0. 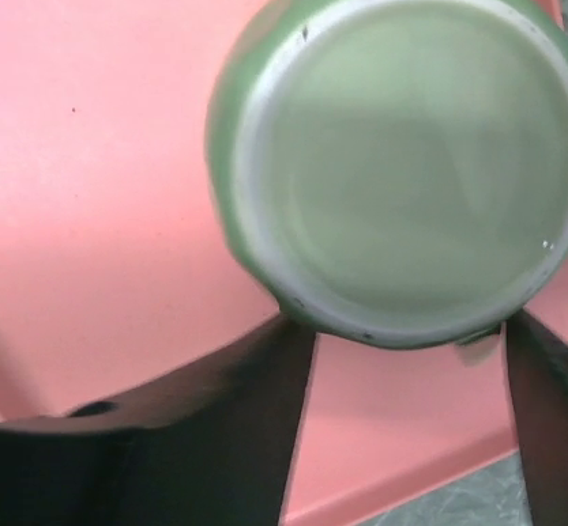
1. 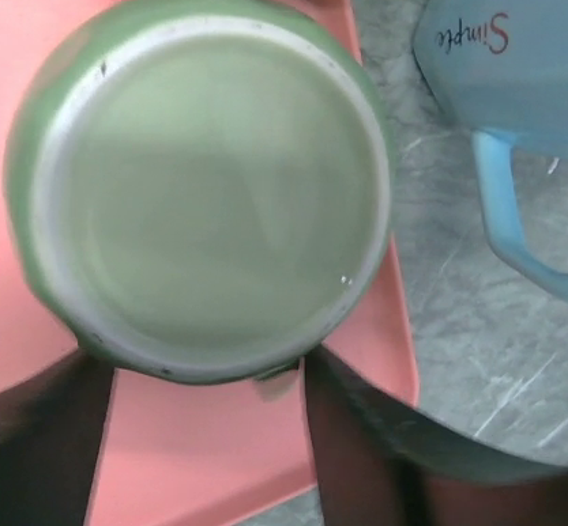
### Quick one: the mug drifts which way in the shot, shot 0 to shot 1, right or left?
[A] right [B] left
B

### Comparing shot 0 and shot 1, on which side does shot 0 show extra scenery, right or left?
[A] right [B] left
B

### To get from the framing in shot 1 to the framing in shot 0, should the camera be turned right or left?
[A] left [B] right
A

